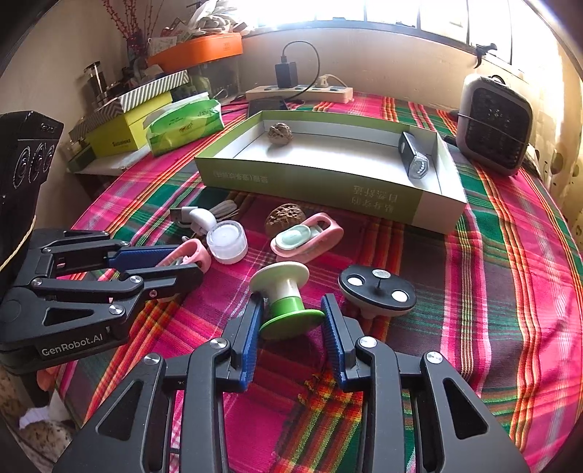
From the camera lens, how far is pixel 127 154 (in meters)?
0.374

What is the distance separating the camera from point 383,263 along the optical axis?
142 mm

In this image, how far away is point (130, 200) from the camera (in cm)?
23.7

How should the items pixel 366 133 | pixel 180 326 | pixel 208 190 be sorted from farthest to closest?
pixel 366 133 → pixel 208 190 → pixel 180 326

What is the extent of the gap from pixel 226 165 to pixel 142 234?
110mm

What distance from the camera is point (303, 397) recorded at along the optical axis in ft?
0.311

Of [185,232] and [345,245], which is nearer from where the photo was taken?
[345,245]

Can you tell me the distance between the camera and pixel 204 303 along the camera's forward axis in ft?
0.447

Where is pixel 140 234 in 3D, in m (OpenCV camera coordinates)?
(-0.151, -0.010, 0.189)

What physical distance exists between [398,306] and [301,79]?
2.174ft

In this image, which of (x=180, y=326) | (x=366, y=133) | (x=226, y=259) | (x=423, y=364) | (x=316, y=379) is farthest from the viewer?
(x=366, y=133)

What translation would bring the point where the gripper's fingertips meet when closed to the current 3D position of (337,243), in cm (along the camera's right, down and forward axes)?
(3.3, -3.7, 2.8)

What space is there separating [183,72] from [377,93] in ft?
1.649

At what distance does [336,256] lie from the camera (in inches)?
5.92

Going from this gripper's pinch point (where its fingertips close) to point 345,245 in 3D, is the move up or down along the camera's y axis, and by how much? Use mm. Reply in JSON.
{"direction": "up", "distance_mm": 35}

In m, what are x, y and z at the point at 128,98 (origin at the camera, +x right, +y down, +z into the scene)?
(-0.306, -0.276, 0.272)

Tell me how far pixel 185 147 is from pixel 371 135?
282 millimetres

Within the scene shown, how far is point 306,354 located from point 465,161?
1.043ft

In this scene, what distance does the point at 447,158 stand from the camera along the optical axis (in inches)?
6.66

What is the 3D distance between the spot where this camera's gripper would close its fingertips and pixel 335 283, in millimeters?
30

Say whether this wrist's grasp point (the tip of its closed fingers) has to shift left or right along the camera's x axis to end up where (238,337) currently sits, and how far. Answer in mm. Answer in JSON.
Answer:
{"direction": "left", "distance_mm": 22}

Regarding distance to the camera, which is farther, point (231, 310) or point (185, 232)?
point (185, 232)

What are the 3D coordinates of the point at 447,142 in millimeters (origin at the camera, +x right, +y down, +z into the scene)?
(253, -164, 267)

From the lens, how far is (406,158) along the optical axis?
20.2 cm

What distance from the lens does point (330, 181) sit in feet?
0.527

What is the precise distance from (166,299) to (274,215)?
0.315 ft
